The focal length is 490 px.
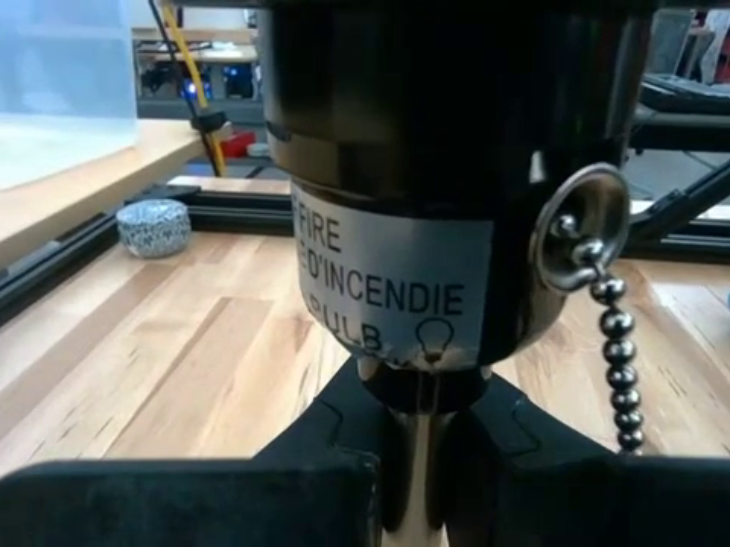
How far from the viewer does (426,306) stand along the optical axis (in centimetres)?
6.2

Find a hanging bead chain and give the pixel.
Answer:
(618, 365)

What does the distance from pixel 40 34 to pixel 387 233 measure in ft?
2.111

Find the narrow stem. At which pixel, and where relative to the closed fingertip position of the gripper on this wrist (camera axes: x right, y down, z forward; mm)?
(411, 418), offset (-3, 1, -37)

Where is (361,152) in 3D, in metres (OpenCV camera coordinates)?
(0.000, -0.014, 0.056)

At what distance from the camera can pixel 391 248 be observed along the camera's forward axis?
60mm

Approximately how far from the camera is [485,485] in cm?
6.4

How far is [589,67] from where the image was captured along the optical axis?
5.1cm

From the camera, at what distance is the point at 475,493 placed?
69 mm

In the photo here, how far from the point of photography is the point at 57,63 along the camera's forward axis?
55.7 centimetres

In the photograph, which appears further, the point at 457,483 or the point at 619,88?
the point at 457,483

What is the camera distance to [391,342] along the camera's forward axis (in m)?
0.065

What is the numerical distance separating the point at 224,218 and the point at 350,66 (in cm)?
42.7

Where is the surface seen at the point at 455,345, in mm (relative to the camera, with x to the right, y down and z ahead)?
(12, 9, 64)

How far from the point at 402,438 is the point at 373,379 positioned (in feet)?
0.033

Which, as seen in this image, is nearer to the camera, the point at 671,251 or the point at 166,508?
the point at 166,508

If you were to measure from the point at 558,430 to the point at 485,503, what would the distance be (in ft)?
0.045

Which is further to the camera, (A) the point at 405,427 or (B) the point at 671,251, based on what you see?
(B) the point at 671,251

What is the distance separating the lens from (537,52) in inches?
1.95

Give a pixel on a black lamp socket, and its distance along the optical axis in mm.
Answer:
(438, 167), 55 mm
